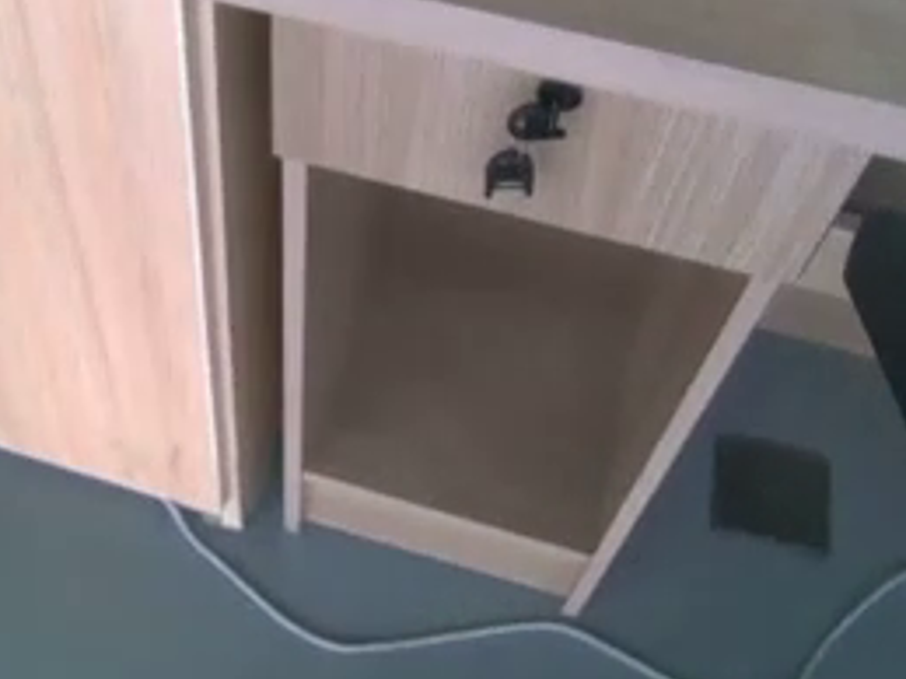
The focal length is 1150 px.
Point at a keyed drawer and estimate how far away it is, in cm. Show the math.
Position in the image: (690, 183)
Opposite edges: (275, 91), (831, 216)
Apparent span = sqrt((831 - 275)**2 + (216 - 91)**2) = 570 px
True span ~ 28.3 cm
Distance from the camera = focal length * true span / apparent span = 1150 * 28.3 / 570 = 57.1 cm
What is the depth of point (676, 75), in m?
0.498
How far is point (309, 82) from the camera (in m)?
0.582
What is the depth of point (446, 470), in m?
0.994
